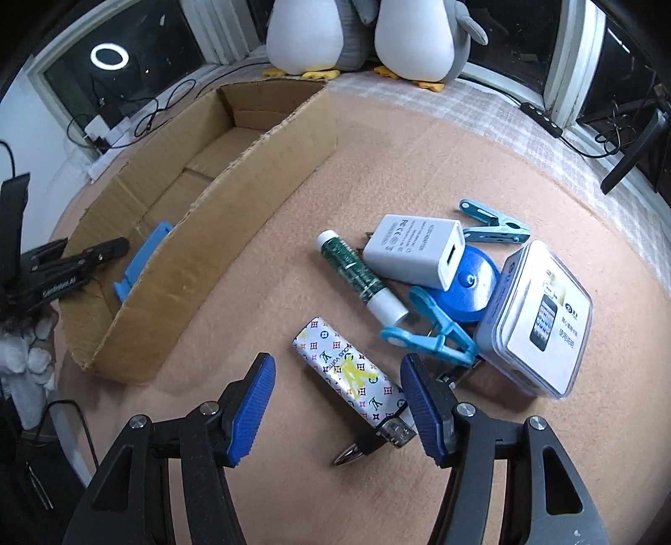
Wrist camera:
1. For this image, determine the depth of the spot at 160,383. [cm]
14.9
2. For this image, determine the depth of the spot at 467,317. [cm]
12.7
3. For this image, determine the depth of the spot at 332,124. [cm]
17.5
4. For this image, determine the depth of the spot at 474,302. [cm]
12.8
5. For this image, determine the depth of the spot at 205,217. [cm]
12.4
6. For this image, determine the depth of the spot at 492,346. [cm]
10.2
